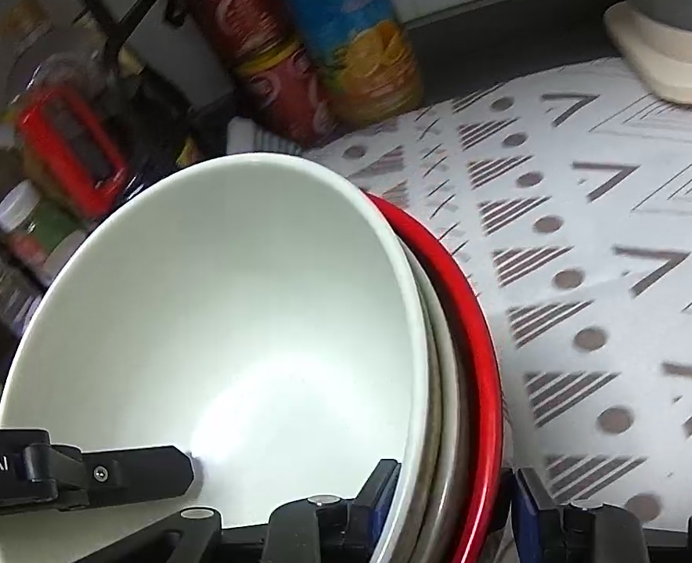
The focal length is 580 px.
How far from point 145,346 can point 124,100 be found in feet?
0.652

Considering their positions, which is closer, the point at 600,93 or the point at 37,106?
the point at 37,106

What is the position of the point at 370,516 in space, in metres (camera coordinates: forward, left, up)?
(0.101, -0.004, -0.043)

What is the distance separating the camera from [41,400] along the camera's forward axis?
174 mm

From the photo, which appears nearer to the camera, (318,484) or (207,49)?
(318,484)

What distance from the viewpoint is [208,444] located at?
7.64 inches

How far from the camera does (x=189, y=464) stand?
185 mm

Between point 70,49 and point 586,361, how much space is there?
368mm

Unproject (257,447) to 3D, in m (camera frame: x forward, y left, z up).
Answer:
(0.186, 0.030, -0.054)

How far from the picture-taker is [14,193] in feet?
1.363

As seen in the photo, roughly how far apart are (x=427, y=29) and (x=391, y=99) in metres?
0.090

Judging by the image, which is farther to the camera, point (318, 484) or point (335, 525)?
point (318, 484)

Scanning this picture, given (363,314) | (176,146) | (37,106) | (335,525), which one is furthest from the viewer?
(176,146)

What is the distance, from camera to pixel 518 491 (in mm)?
110

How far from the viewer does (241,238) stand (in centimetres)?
17.7

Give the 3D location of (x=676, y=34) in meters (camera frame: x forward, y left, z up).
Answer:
(0.344, -0.227, 0.186)

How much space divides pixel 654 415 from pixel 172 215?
22.4 cm

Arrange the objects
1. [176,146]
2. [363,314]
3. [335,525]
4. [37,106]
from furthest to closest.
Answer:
[176,146], [37,106], [363,314], [335,525]

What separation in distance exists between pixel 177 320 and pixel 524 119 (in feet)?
1.050

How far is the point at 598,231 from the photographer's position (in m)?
0.322

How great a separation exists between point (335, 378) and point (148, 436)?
0.074 metres

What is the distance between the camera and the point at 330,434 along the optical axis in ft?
0.574

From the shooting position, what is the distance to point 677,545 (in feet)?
0.247
